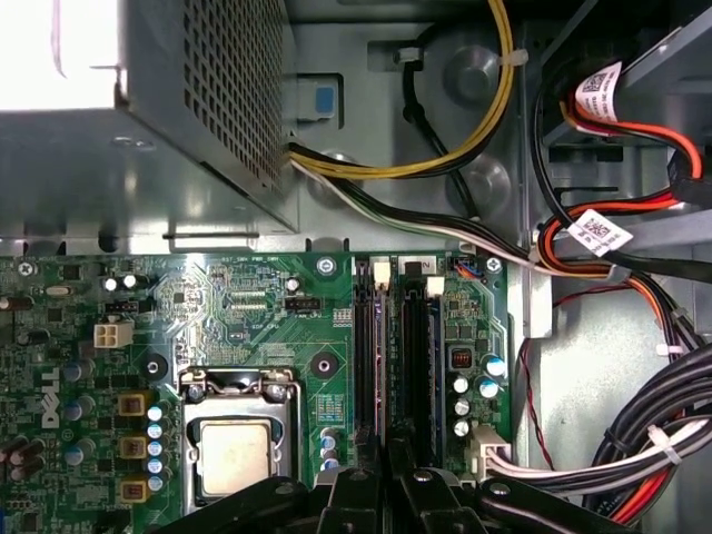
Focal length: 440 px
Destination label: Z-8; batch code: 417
Which of the surface at (488, 124) or the surface at (365, 476) is the shorter distance from the camera? Answer: The surface at (365, 476)
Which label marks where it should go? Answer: Z-8
Does the gap between the lens and the processor socket seen at (234, 456) exceed 120 mm? Answer: Yes
What distance separates the processor socket seen at (234, 456) from the white latch seen at (382, 270)? Measure in millimeters. No need to be exact. Answer: 101 mm
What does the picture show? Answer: A gripper reaches over a green Dell motherboard inside an open computer case, with a metal box at the upper left and bundles of cables on the right.
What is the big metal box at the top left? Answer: It looks like the computer's power supply.
Could you estimate how far the white latch seen at (382, 270) is from the camera? Measure in millimeters. No need to be exact. Answer: 172 mm
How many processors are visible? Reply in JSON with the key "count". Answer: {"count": 1}
